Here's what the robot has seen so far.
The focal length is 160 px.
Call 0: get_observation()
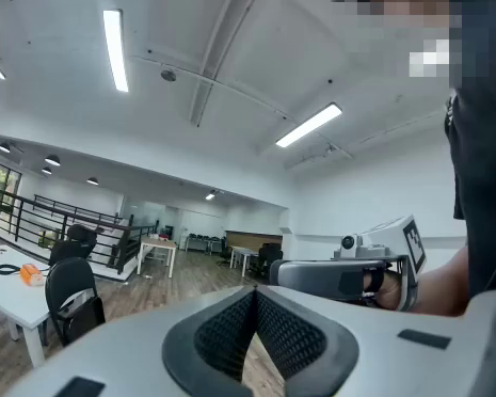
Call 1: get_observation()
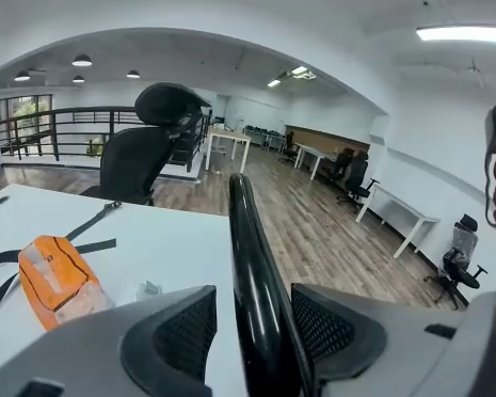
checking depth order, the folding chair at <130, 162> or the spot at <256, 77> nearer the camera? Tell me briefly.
The folding chair at <130, 162>, it seems.
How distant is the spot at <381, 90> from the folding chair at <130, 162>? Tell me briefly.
They're about 3.92 m apart.
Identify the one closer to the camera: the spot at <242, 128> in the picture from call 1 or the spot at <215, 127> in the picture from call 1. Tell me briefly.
The spot at <215, 127> in the picture from call 1 is closest.
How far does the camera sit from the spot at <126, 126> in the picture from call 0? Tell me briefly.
The depth is 2.70 m.
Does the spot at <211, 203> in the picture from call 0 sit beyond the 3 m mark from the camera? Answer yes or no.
Yes.
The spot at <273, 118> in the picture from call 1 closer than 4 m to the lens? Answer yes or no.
No.
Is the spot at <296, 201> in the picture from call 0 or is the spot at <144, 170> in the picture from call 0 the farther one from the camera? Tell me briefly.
The more distant is the spot at <296, 201> in the picture from call 0.
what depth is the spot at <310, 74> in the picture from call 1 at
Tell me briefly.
The depth is 3.52 m.
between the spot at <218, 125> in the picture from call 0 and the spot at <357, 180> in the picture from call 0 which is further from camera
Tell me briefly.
The spot at <218, 125> in the picture from call 0 is the more distant one.
